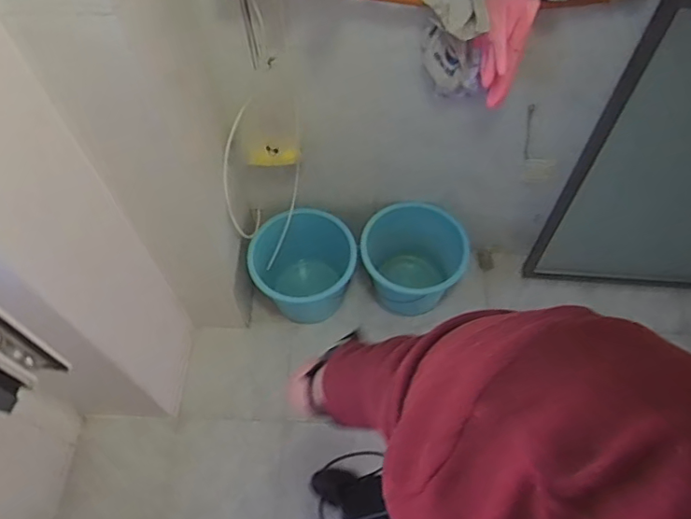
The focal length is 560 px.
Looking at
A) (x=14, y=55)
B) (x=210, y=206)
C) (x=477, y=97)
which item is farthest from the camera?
(x=210, y=206)

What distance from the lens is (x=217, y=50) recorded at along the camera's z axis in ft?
3.877

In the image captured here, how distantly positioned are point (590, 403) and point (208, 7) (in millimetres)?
1113

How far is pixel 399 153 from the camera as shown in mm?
1541

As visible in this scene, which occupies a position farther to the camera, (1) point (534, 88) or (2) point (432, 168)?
(2) point (432, 168)

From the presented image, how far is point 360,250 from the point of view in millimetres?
1559

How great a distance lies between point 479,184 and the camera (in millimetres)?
1555

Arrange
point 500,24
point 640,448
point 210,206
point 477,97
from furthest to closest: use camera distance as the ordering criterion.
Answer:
point 210,206
point 477,97
point 500,24
point 640,448

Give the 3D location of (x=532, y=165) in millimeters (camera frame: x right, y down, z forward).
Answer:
(505, -253, 1509)

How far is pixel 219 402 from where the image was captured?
162.4cm

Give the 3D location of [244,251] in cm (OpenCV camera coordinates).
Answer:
(-28.0, -2.2, 154.5)

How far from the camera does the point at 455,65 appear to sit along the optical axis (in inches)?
46.30

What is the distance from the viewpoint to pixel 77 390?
150.5cm

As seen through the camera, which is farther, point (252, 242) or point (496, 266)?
point (496, 266)

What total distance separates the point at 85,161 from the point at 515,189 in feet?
3.524

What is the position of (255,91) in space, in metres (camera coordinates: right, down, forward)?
(-0.200, -0.374, 1.240)

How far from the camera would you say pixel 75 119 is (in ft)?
3.332

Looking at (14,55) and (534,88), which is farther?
(534,88)

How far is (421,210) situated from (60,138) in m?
0.970

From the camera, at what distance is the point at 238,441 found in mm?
1589

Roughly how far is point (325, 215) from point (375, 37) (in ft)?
1.743

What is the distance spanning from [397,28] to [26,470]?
1.342 meters

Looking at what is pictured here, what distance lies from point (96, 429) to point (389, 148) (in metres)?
1.104
